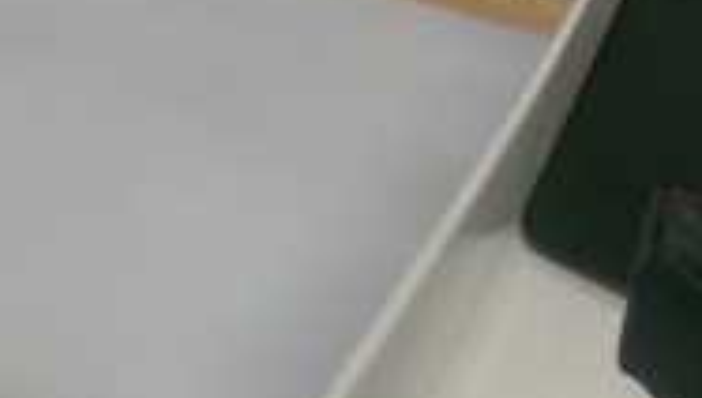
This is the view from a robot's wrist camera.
Operator: How far off is point (579, 366) from point (305, 219), in centimetres?
Robot: 10.0
Operator: How far off is point (305, 362) from point (377, 392), in centimetres?
Robot: 10.0
Operator: How far off is point (260, 39) from point (456, 185), in centimetres?
Robot: 12.8
